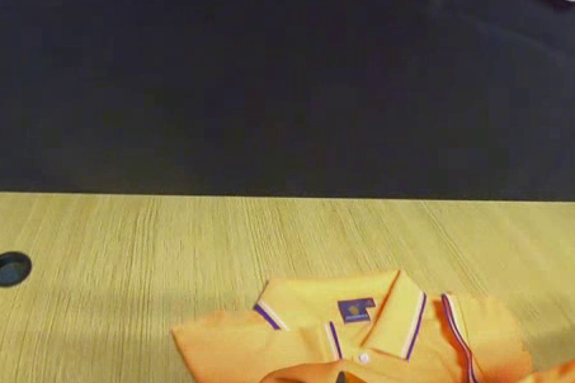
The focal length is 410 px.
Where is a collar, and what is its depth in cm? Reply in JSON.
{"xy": [295, 305], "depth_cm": 39.3}
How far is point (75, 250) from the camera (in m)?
0.397
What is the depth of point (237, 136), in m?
0.460
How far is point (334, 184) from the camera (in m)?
0.554
